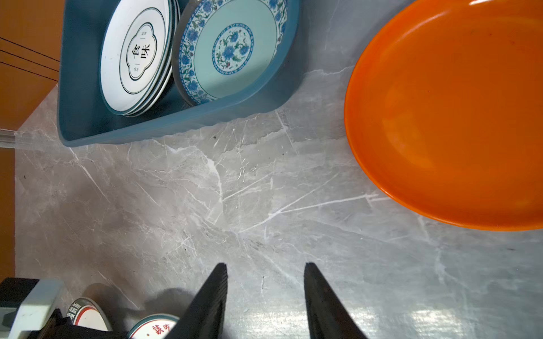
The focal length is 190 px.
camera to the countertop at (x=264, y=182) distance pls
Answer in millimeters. 199 millimeters
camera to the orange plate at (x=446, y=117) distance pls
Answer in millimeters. 133 millimeters
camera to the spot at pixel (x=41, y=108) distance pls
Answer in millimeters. 503 millimeters
